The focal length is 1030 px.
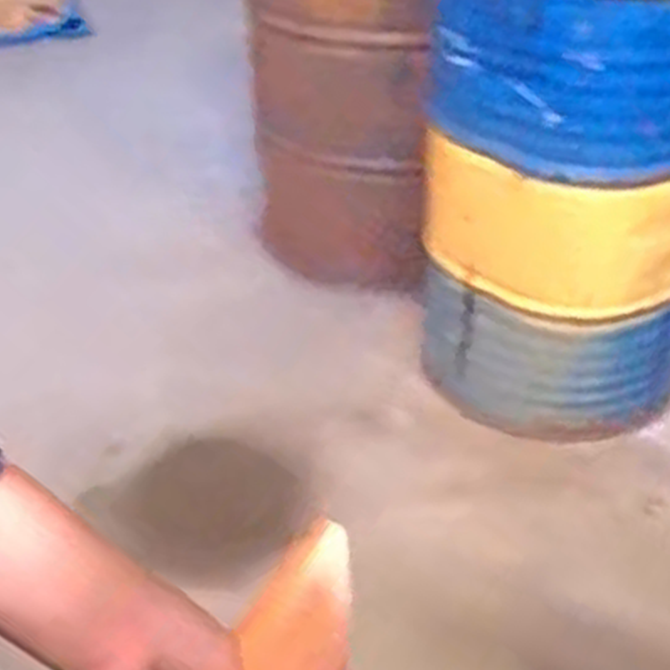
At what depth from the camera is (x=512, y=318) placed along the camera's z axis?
1.890 meters

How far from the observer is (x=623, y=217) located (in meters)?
1.712

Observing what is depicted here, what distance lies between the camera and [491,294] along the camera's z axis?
1891 millimetres

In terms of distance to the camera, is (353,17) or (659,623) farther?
(353,17)

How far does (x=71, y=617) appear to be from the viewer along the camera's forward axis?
1.759ft

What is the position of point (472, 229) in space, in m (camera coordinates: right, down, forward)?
(0.251, -0.192, 1.859)

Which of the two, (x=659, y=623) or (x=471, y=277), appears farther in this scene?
(x=471, y=277)

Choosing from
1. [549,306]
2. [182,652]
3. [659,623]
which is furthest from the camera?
[549,306]

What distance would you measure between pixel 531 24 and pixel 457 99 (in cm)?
21.5

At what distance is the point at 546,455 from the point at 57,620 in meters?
1.485

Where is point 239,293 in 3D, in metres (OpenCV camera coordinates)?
(-0.239, -0.107, 2.737)

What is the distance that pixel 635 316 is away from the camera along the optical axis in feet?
5.987

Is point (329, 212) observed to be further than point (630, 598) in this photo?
Yes

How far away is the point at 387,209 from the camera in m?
2.186

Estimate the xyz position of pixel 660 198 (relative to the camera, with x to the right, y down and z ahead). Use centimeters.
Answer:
(55.6, -23.5, 170.6)

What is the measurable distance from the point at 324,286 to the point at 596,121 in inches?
38.71

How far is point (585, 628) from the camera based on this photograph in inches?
64.67

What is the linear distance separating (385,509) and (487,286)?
1.498 feet

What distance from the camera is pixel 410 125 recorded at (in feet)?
6.593

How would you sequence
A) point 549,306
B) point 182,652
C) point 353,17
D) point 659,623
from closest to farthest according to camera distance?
point 182,652
point 659,623
point 549,306
point 353,17

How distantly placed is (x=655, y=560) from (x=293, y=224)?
3.896 feet

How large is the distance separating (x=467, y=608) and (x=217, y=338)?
46.26 inches

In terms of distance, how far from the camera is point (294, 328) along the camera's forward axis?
8.368 feet
